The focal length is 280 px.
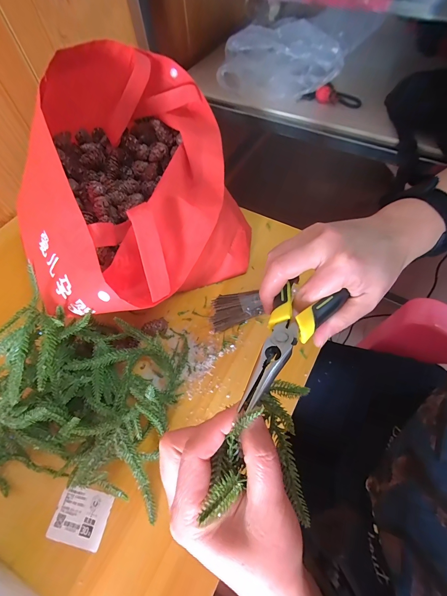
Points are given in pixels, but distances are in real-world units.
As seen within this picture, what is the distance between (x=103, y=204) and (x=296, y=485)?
0.394 metres

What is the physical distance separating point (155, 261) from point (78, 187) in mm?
220

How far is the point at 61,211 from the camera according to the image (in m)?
0.287

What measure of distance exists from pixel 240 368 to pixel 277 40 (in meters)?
0.653

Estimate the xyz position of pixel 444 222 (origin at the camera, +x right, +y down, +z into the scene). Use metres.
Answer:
(0.181, -0.062, 0.233)

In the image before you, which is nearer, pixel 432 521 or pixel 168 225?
pixel 432 521

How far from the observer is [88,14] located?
20.17 inches

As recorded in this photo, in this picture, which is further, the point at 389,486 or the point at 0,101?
the point at 0,101

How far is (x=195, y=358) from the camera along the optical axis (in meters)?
0.383

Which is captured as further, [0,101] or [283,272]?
[0,101]

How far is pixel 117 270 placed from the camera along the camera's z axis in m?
0.306

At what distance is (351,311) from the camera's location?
0.214m

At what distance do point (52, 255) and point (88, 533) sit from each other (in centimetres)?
29.4

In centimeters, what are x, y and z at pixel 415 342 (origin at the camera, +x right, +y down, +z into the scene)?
(28.4, 6.6, 41.9)

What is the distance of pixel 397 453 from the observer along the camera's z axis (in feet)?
0.809

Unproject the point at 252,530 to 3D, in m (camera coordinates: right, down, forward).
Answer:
(0.015, 0.124, 0.150)

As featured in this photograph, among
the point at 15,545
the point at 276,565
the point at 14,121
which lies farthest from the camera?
the point at 14,121

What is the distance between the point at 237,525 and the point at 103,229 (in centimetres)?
26.5

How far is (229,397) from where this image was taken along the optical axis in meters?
0.359

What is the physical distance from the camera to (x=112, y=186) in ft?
1.400

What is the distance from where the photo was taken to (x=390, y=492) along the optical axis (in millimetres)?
231

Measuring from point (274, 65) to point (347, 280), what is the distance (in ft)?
2.008

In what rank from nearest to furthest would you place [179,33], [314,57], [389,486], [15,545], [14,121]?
[389,486] < [15,545] < [14,121] < [314,57] < [179,33]
